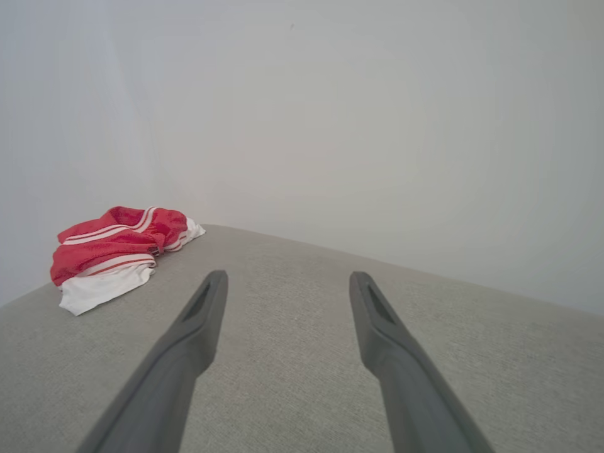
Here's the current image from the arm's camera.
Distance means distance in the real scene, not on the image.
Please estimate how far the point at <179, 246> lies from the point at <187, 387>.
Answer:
Best guess: 0.457 meters.
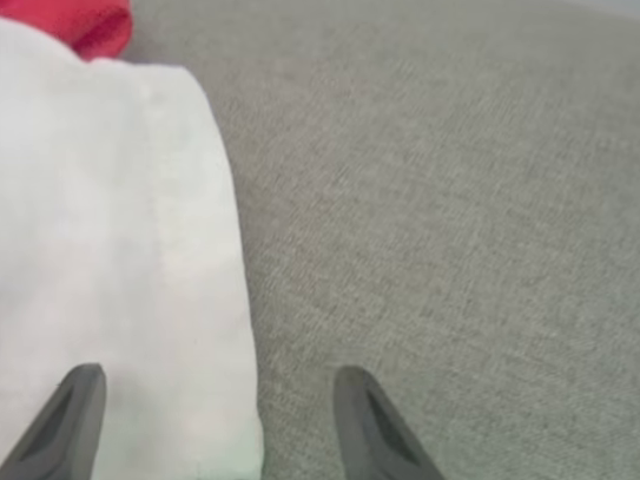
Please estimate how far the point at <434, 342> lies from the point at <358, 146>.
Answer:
Best guess: 0.072 meters.
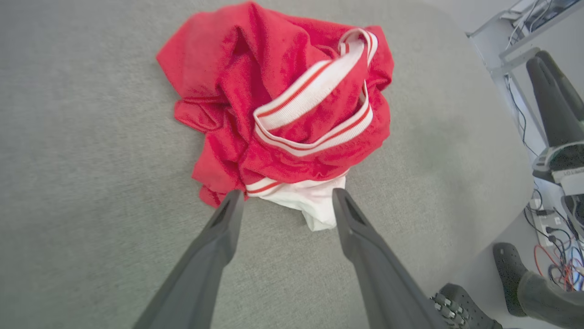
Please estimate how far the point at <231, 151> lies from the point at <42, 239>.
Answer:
Best guess: 0.150 meters.
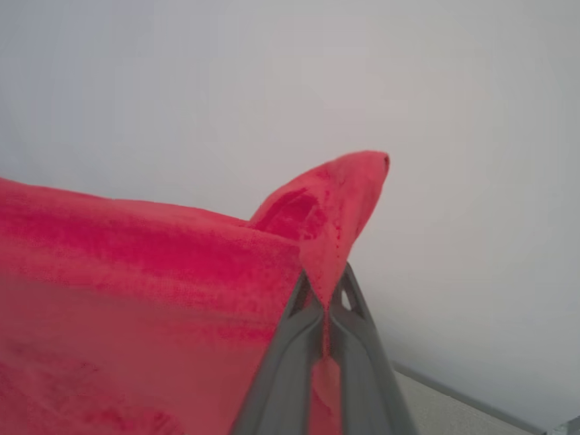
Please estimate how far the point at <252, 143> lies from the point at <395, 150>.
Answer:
Best guess: 0.163 meters.
